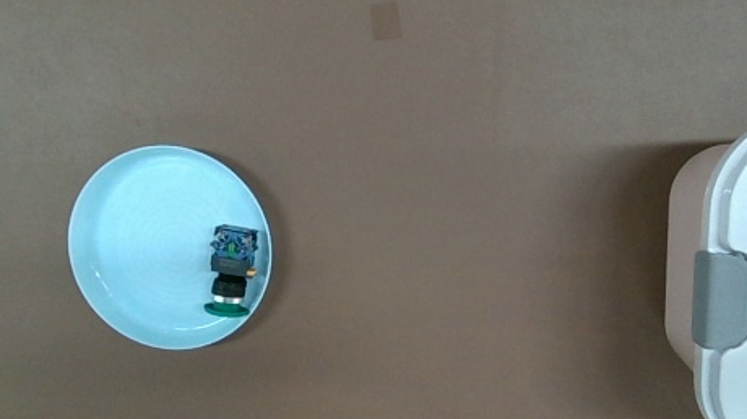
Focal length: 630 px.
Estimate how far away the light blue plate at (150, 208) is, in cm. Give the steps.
Actual size ~ 18.4 cm
Edges: (169, 146), (169, 348)
Apparent size = 348 - 146 = 202 px
Depth = focal length * actual size / apparent size = 630 * 18.4 / 202 = 57.4 cm
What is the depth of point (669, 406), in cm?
58.0
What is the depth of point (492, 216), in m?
0.558
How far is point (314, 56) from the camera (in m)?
0.542
